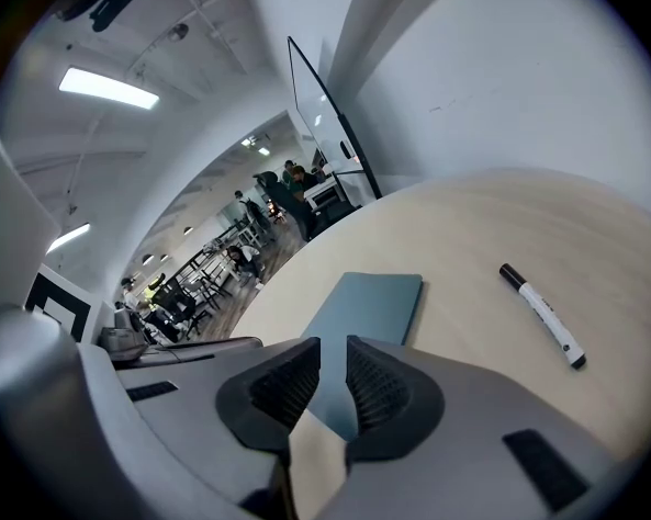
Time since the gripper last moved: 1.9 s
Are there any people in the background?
Yes, there are.
At what distance from the camera does the spot at pixel (402, 110) appear?
64.7 centimetres
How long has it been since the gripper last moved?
It has been 1.9 seconds since the gripper last moved.
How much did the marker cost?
I can't tell from the photo.
Nearer to camera: the notebook @ (372, 303), or the spot at pixel (251, 218)?
The notebook @ (372, 303)
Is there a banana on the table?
No, there isn't.
Estimate the distance from the camera to the spot at pixel (418, 290).
21.9 centimetres
